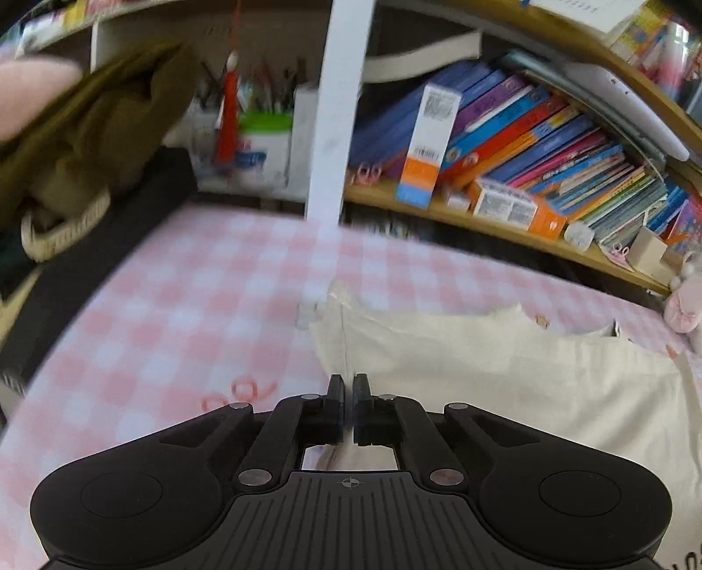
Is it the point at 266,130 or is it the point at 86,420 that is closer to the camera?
the point at 86,420

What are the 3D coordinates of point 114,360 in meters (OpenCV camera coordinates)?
(-0.178, 0.044, 0.197)

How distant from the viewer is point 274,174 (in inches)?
16.50

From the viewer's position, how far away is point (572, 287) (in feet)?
1.274

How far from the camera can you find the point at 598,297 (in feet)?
1.270

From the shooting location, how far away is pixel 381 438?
9.7 cm

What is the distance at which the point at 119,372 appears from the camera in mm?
191

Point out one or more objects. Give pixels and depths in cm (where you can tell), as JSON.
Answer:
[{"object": "pink checked cloth", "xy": [176, 307], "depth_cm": 24.8}, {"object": "white post", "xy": [338, 110], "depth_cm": 30.0}, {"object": "cream garment", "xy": [505, 373]}]

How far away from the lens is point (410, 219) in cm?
46.4

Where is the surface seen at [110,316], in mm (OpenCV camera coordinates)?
(-207, 12, 225)

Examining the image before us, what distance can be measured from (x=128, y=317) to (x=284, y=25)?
547 millimetres

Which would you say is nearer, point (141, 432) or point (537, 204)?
point (141, 432)

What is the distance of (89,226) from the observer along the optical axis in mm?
241

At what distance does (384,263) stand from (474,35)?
0.980 feet

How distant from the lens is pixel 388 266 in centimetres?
34.2

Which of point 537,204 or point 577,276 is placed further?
point 577,276

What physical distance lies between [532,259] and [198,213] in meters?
0.462

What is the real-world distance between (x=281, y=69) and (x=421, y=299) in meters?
0.454
